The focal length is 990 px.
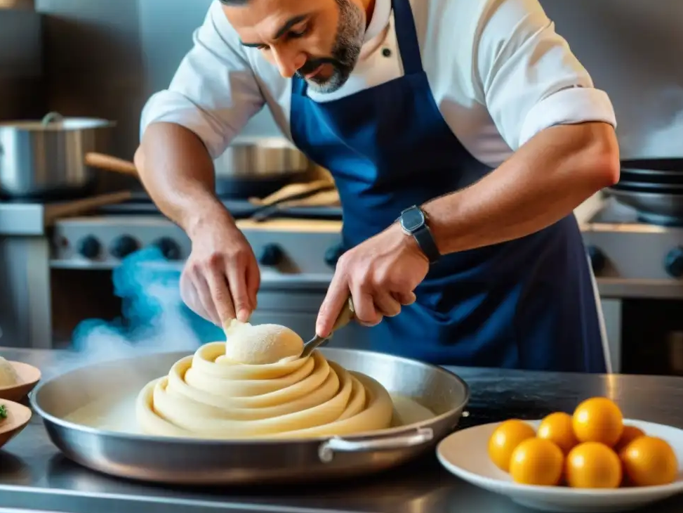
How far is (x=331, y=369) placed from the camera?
56.4 inches

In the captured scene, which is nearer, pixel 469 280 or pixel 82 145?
pixel 469 280

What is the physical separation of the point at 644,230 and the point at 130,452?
2.02 metres

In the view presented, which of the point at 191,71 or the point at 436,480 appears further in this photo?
the point at 191,71

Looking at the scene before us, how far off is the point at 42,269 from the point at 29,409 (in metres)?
1.85

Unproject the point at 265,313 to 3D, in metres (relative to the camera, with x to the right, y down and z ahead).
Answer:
(-0.23, 0.17, 3.02)

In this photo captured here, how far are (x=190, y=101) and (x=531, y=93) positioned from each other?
0.79 m

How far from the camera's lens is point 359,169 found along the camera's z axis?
2.19m

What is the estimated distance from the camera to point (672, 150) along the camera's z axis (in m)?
3.28

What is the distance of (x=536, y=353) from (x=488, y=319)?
127 mm

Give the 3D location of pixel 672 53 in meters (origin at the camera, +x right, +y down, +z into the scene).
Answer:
(1.09, -0.67, 3.26)

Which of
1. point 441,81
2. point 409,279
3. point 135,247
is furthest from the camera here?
point 135,247

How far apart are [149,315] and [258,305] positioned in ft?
1.32

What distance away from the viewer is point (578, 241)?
225 centimetres

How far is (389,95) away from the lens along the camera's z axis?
2.05 meters

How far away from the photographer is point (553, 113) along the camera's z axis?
1661 millimetres

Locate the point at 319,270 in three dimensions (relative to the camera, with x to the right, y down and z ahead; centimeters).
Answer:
(-7, 4, 297)

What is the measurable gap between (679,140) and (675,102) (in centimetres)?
12

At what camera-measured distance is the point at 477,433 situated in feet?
4.19

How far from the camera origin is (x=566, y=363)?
2148 mm

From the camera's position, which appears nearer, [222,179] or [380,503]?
[380,503]

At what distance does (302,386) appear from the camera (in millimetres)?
1334

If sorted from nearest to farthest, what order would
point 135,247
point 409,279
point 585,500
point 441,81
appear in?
point 585,500, point 409,279, point 441,81, point 135,247
